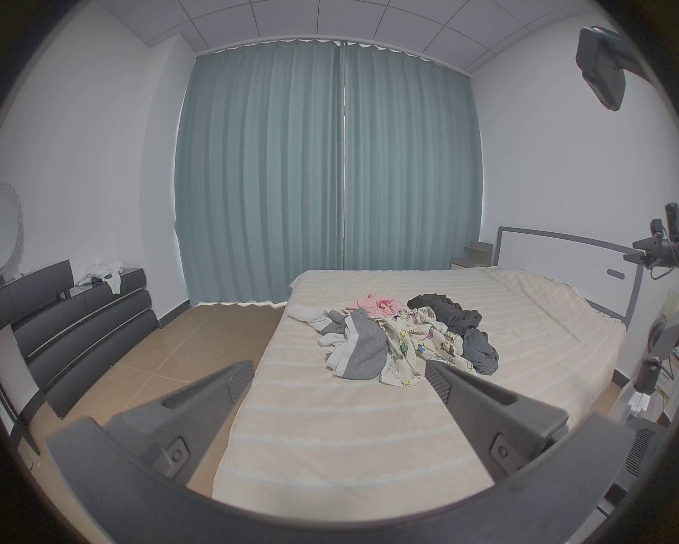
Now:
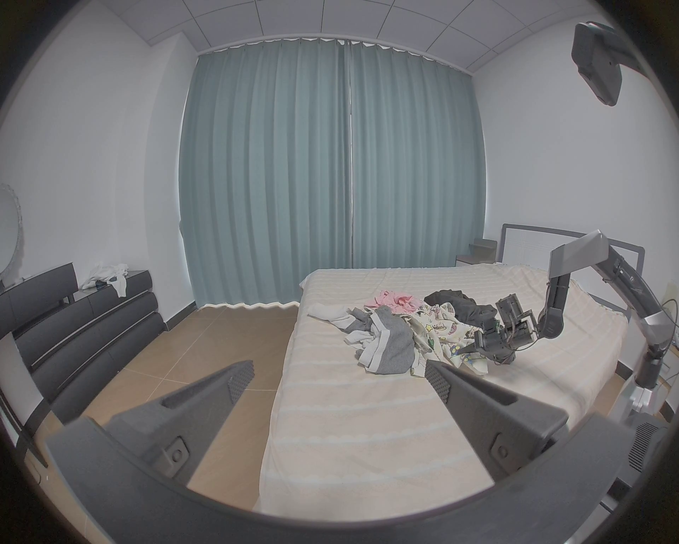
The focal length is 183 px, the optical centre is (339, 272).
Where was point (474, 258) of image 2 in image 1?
[469, 261]
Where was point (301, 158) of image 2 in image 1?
[294, 159]
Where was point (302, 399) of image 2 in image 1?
[265, 398]
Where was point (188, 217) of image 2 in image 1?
[183, 216]
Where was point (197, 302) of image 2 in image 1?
[191, 300]
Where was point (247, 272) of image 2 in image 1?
[240, 272]
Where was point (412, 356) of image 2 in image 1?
[382, 362]
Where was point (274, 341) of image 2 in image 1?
[262, 340]
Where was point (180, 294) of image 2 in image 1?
[174, 292]
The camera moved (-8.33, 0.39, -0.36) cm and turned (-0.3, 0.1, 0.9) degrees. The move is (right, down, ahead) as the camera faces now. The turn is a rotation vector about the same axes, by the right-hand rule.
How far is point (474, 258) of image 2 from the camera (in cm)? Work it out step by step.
Same point in image 1: (469, 261)
Lens distortion: too large to triangulate
Depth by eye ≈ 182.5 cm
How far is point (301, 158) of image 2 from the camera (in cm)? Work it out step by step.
Same point in image 1: (294, 159)
Lens distortion: too large to triangulate
Depth by eye ≈ 146.9 cm
